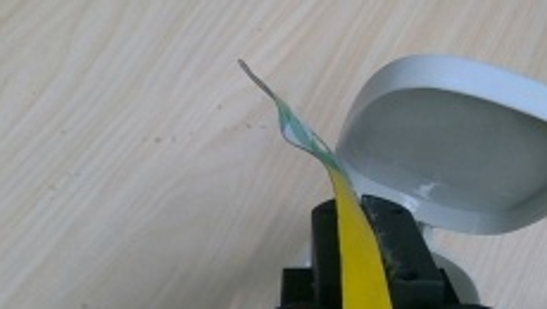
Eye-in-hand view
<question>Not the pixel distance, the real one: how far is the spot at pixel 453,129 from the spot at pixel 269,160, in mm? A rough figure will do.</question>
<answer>About 170 millimetres.</answer>
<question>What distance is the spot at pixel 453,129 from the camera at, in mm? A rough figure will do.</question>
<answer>About 151 millimetres.</answer>
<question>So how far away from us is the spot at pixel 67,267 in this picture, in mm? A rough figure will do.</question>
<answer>About 272 millimetres.</answer>
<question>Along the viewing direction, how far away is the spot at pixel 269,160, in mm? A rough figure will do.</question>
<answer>About 311 millimetres.</answer>
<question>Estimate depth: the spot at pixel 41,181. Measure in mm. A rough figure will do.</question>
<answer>About 291 millimetres.</answer>
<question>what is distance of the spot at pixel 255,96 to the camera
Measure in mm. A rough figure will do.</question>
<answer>About 329 millimetres.</answer>
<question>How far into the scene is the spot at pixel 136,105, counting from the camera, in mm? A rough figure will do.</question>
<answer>About 317 millimetres.</answer>
